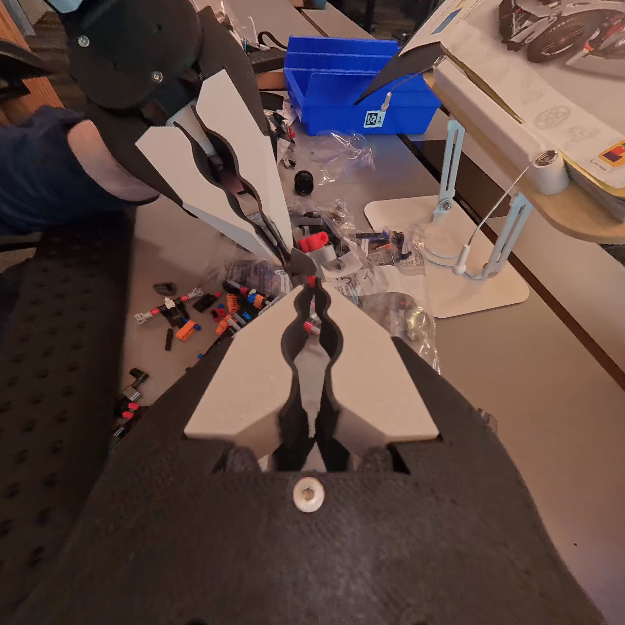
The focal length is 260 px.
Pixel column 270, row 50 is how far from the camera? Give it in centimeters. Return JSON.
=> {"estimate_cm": 62.7}
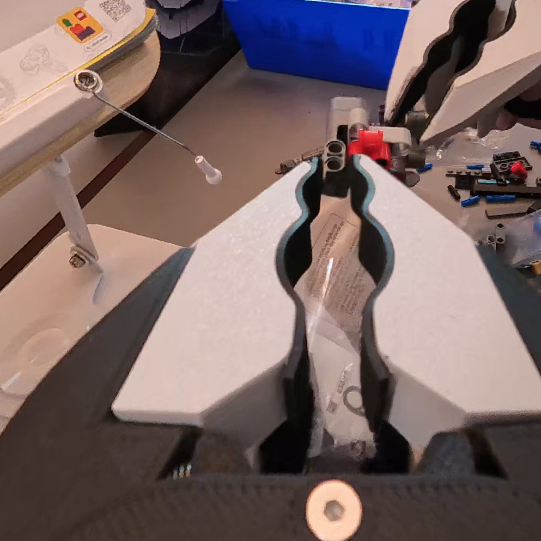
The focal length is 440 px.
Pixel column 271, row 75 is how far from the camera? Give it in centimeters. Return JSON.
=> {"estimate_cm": 54.3}
